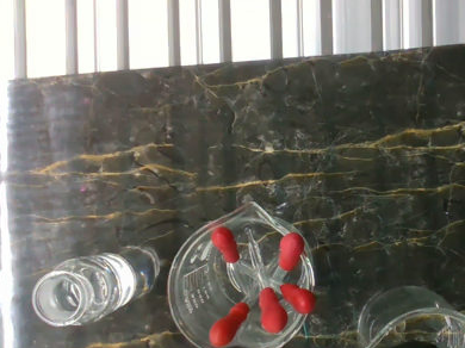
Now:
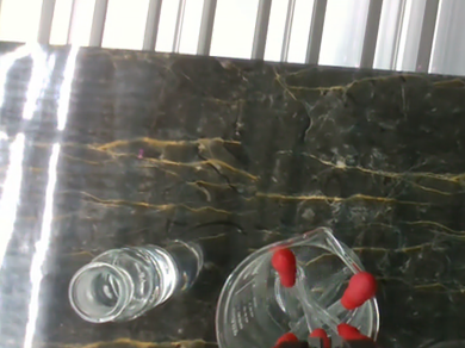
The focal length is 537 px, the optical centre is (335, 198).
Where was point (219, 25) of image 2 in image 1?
[134, 40]
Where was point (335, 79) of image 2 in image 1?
[250, 72]
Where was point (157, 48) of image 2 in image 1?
[80, 70]
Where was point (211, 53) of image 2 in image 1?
[131, 66]
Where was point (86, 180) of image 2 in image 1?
[34, 203]
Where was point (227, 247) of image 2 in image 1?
[177, 243]
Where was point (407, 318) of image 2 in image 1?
[352, 277]
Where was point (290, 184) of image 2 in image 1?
[226, 175]
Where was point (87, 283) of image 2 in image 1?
[49, 291]
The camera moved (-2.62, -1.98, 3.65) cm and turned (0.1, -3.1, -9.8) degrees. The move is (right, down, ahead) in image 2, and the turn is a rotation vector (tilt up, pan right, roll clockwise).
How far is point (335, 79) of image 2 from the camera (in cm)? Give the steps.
Same point in image 1: (250, 72)
Lens distortion: small
Corrected for the turn = (250, 72) rotated by (-0.1, 3.1, 9.8) degrees = (302, 64)
Parallax in x = 302 - 335 = -33 px
Pixels from centre = 302 - 335 = -33 px
Depth = (focal length · move right - pixels from centre · move ahead) / parallax = (537 · (-2.62) - (-33) · 3.65) / (-33) = (-1406.94 - (-120.45)) / (-33) = -1286.49 / (-33) = 39.0 cm
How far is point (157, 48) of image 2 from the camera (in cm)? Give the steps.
Same point in image 1: (80, 70)
Lens distortion: small
Corrected for the turn = (80, 70) rotated by (-0.1, 3.1, 9.8) degrees = (139, 36)
Parallax in x = 139 - 157 = -18 px
Pixels from centre = 139 - 335 = -196 px
Depth = (focal length · move right - pixels from centre · move ahead) / parallax = (537 · (-2.62) - (-196) · 3.65) / (-18) = (-1406.94 - (-715.4)) / (-18) = -691.54 / (-18) = 38.4 cm
